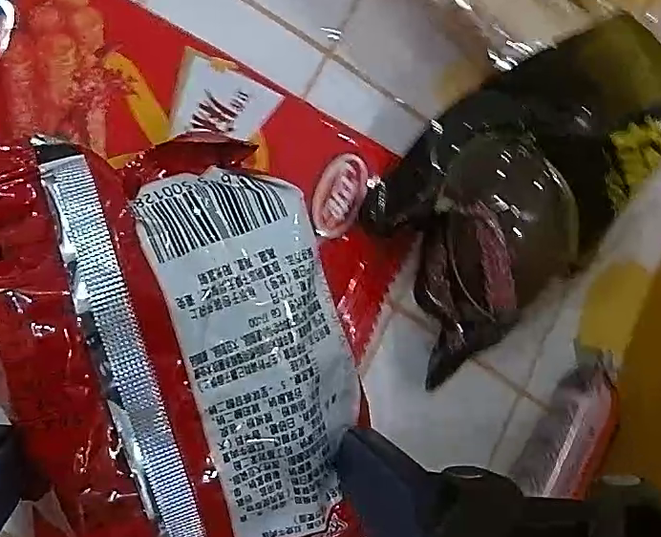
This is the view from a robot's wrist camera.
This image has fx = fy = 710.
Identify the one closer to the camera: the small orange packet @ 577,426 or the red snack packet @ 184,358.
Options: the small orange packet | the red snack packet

the red snack packet

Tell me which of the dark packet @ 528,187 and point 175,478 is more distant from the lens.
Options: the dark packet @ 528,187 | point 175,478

the dark packet @ 528,187

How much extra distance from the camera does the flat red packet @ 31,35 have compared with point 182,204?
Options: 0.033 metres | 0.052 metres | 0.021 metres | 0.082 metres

0.033 metres

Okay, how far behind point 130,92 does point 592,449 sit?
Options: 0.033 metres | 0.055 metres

0.033 metres

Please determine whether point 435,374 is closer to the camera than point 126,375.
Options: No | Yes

No

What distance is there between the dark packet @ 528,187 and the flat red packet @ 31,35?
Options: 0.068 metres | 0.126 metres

0.126 metres

